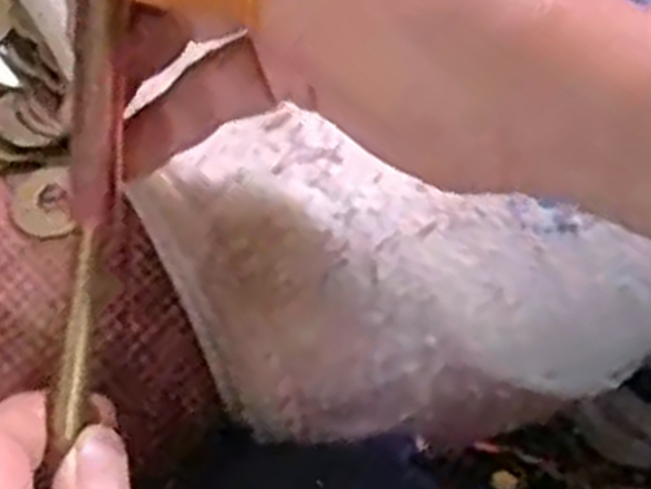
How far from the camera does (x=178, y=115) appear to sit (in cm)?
27.1

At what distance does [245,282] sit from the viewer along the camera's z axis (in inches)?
11.78

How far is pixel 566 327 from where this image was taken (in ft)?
1.071

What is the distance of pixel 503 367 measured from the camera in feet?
1.059

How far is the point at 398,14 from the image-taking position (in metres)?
0.229

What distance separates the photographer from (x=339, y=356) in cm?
30.6

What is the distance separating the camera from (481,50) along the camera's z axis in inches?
9.10
